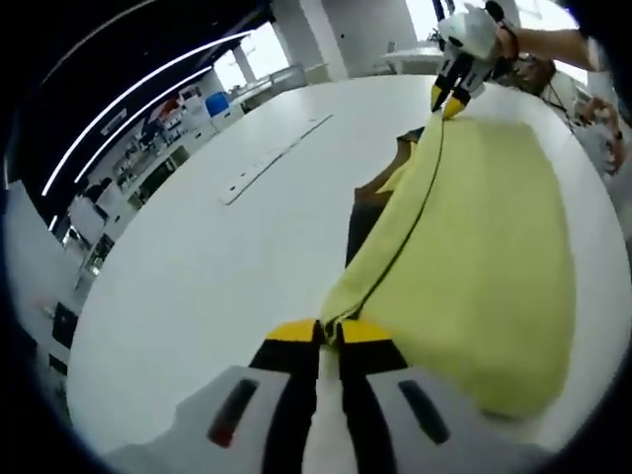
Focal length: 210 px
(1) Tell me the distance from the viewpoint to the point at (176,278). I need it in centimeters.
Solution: 22
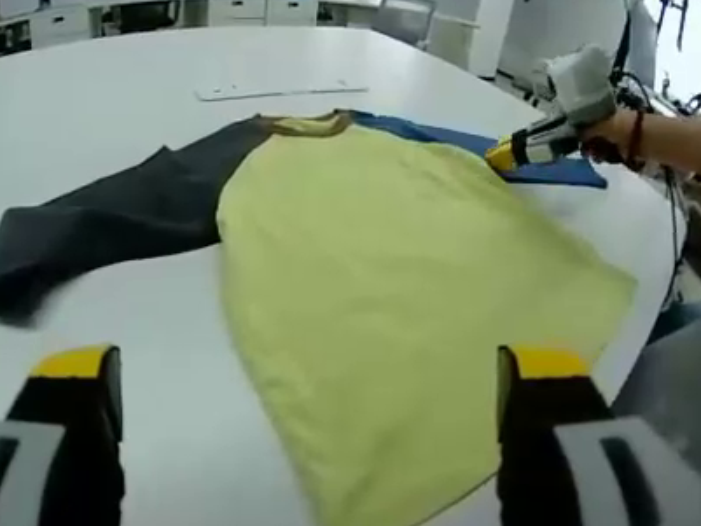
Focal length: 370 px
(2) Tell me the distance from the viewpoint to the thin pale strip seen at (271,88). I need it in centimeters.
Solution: 54
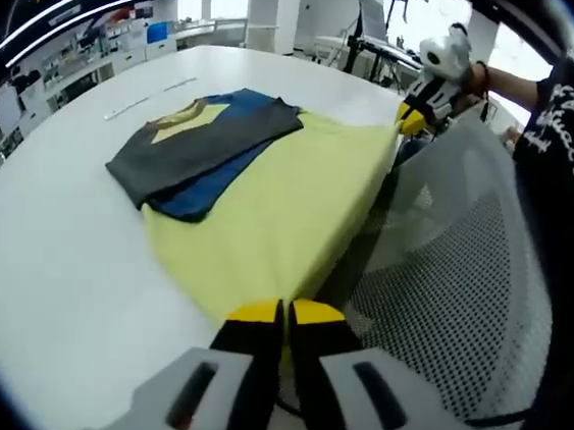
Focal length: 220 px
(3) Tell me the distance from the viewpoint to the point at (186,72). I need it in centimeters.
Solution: 54
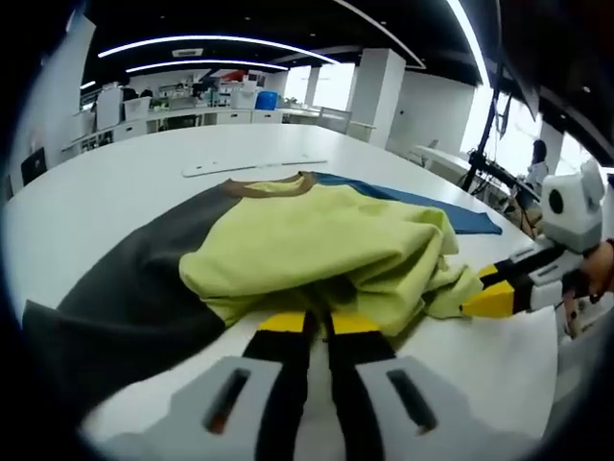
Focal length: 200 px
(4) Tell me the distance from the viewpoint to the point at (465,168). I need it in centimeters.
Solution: 157
